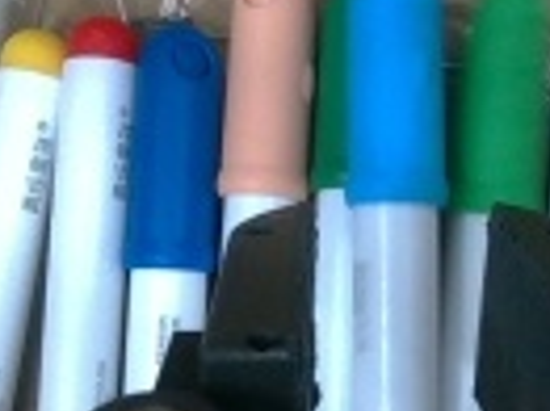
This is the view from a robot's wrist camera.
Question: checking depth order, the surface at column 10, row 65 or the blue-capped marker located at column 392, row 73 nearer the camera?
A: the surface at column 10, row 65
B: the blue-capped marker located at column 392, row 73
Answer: B

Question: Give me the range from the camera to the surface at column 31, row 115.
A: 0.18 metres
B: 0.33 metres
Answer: A

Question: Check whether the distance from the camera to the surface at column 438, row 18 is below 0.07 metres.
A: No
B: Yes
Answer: A

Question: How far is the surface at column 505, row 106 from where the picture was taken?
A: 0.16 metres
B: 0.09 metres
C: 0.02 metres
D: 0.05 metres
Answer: A

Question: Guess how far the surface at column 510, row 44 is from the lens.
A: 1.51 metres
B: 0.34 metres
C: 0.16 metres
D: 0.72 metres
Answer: C

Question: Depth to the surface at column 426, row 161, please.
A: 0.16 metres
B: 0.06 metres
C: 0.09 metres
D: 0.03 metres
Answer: A

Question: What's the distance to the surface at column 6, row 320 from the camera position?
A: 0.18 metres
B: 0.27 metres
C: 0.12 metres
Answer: A

